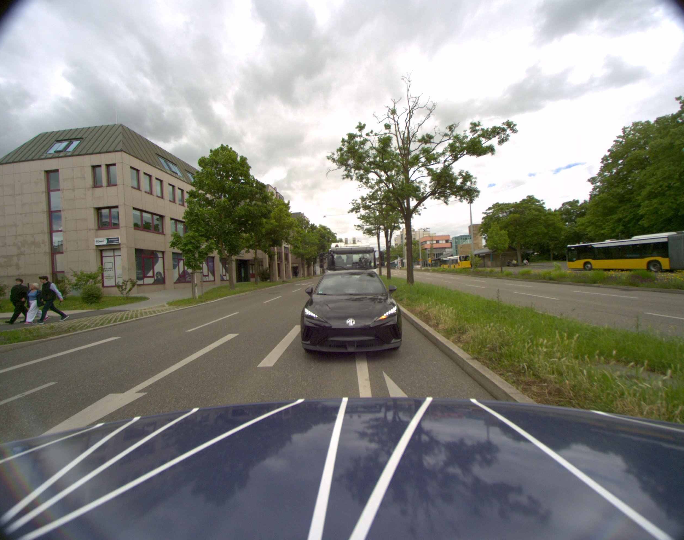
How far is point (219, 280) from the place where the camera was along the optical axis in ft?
101

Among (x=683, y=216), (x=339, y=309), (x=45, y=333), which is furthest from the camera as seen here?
(x=683, y=216)

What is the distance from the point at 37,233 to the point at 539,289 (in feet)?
122

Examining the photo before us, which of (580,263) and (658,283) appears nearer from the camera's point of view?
(658,283)

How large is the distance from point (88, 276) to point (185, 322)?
1301cm

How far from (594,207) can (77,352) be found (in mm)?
41322

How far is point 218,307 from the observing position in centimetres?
1222

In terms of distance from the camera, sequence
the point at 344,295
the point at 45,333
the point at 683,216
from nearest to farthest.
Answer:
the point at 344,295 → the point at 45,333 → the point at 683,216

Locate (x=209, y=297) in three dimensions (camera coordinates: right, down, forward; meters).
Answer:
(-8.43, 1.75, 15.97)

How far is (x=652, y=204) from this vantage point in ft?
67.3

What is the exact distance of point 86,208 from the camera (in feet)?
65.0

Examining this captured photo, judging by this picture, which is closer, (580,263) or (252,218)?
(252,218)

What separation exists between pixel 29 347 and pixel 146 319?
11.9ft

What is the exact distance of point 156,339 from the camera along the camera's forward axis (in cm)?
659

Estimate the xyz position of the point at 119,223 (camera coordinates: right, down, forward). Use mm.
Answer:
(-20950, -4342, 23914)

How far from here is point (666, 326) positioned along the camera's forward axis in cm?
589

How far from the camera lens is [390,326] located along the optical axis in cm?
413

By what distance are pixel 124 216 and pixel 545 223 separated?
2212 inches

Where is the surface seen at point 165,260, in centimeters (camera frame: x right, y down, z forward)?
(-1617, -80, 2317)

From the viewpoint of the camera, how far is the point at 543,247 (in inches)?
2916

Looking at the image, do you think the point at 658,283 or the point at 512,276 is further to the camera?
the point at 512,276

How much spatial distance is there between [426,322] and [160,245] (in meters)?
24.6

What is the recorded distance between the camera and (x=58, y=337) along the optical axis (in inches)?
279
